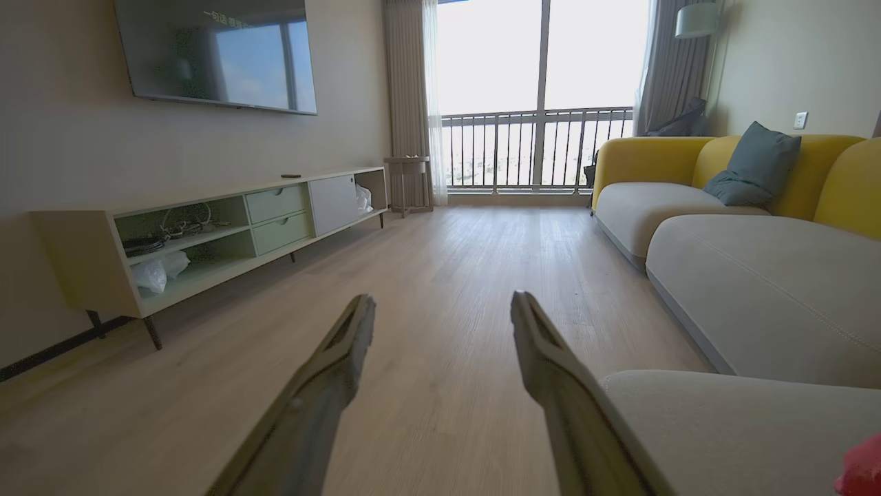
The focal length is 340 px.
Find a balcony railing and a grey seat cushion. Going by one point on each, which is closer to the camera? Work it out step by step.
Balcony railing: pixel (512, 150), depth: about 324.8 cm
Grey seat cushion: pixel (741, 436), depth: about 32.0 cm
Compare the depths: 32.0 < 324.8
Answer: grey seat cushion
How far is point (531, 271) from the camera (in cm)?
165.9
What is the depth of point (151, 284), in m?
1.13
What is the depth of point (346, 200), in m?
2.08
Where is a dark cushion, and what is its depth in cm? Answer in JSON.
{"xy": [747, 184], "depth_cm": 131.8}
